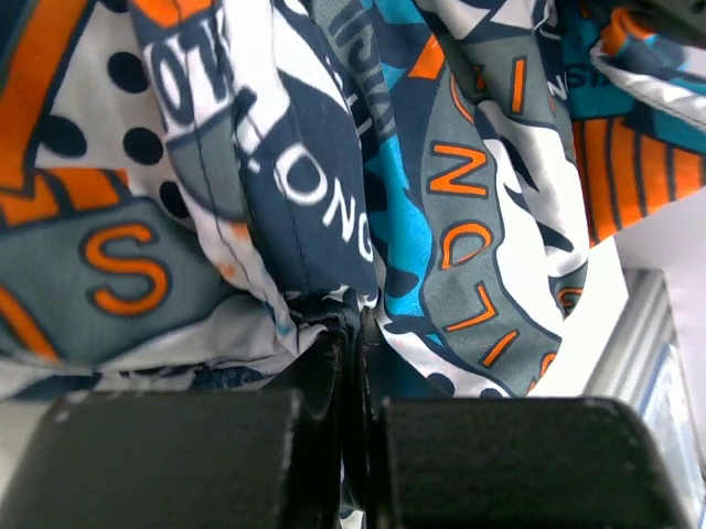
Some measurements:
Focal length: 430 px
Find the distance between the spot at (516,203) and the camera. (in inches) ~6.0 in
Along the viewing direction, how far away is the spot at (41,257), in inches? ~3.6 in
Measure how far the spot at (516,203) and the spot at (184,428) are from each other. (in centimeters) ~14.6 cm
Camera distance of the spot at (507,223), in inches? ~5.9 in
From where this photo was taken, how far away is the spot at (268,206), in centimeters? ~9.7 cm
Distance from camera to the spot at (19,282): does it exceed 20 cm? no
